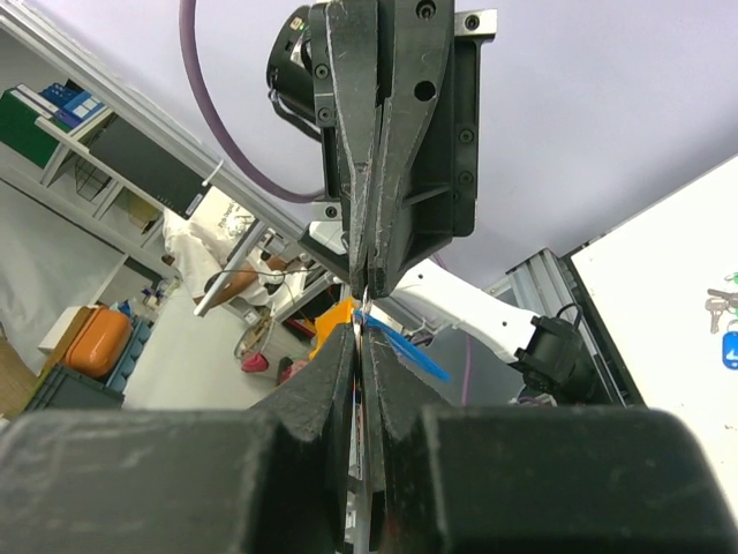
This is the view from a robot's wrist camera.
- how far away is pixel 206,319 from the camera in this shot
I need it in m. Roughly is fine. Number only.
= 2.9
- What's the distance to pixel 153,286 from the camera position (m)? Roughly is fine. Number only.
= 3.1
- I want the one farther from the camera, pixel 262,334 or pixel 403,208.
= pixel 262,334
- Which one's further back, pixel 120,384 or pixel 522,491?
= pixel 120,384
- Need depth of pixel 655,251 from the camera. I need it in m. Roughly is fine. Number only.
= 0.7
